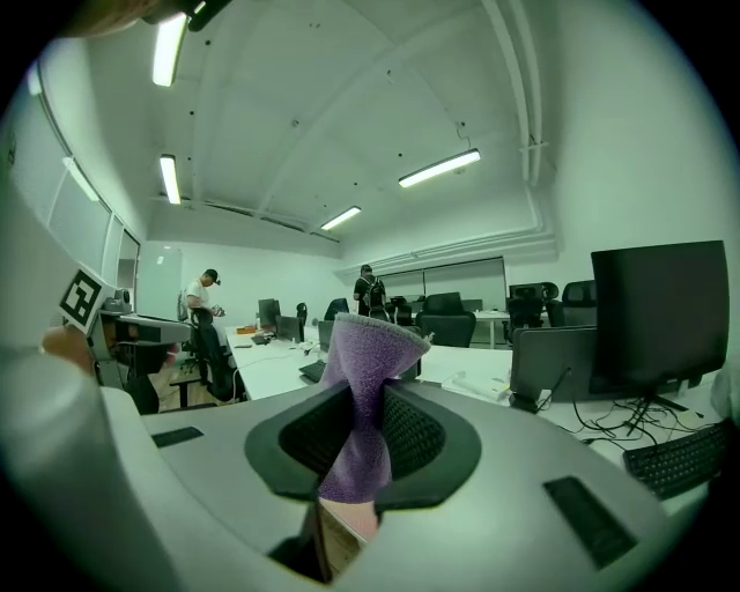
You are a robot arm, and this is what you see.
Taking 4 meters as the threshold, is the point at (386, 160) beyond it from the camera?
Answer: no
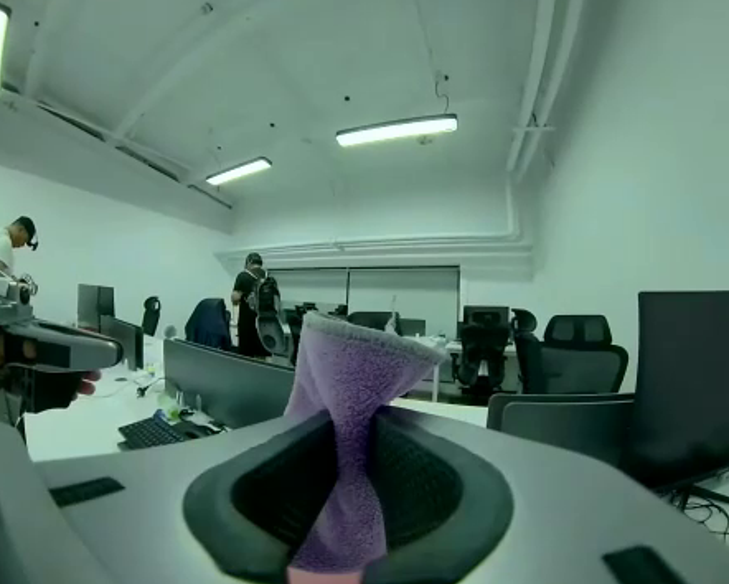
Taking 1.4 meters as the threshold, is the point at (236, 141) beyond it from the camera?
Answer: yes
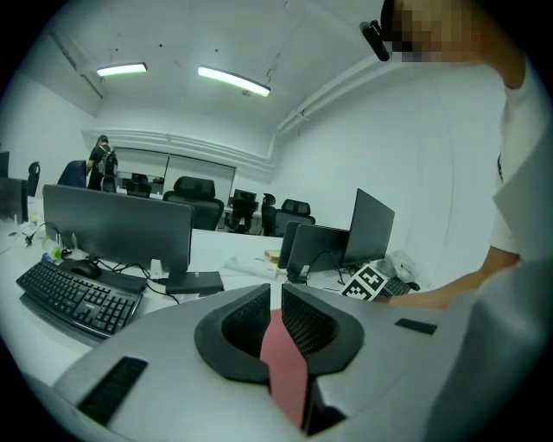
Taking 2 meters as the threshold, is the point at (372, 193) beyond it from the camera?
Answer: no
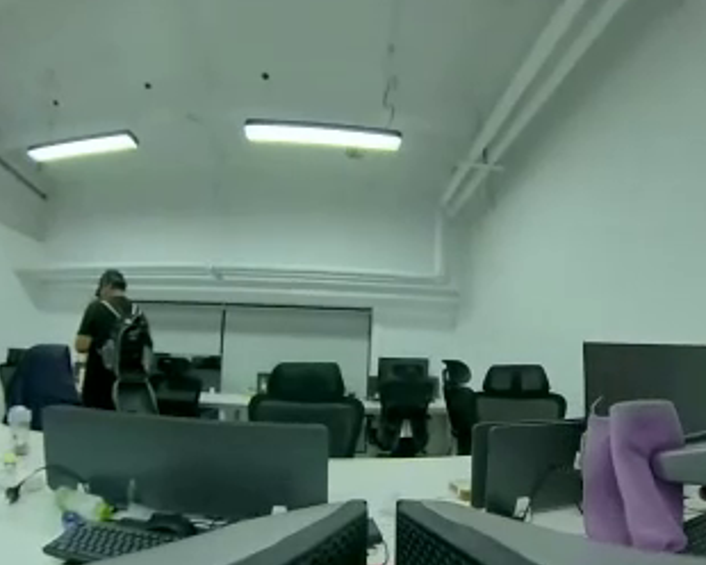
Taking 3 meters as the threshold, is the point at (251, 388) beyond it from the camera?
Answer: yes
